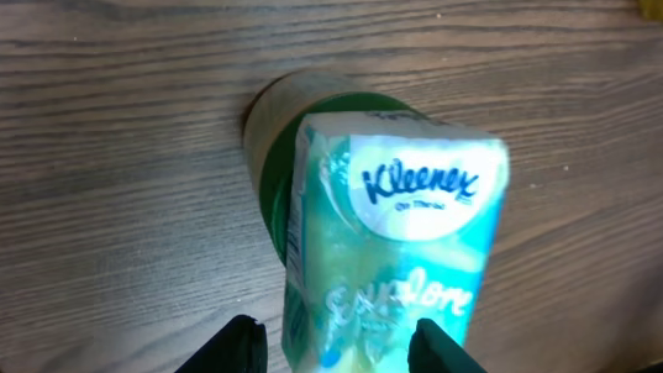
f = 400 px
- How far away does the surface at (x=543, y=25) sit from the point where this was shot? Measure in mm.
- About 210 millimetres
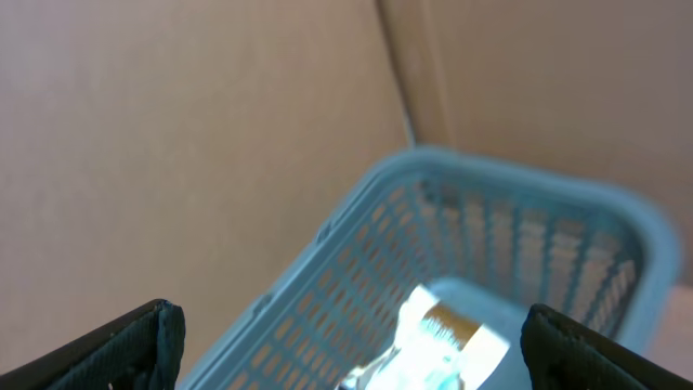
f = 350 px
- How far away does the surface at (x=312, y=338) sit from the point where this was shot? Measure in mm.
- About 433 millimetres
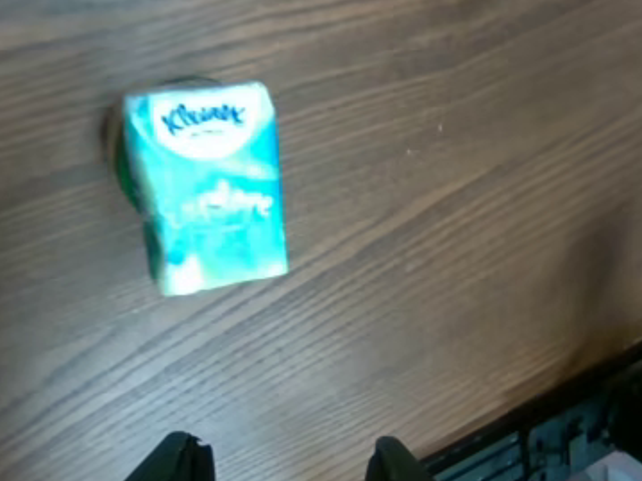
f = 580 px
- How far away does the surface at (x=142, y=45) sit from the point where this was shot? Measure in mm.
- About 288 millimetres
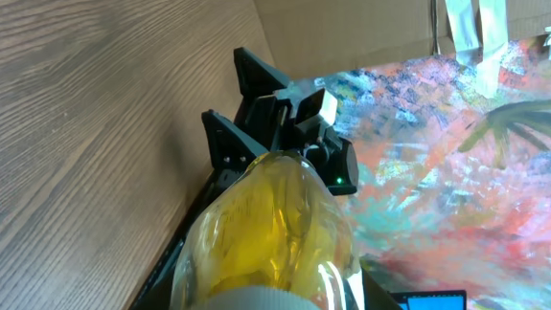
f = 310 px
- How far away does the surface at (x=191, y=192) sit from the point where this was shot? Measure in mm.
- About 548 millimetres
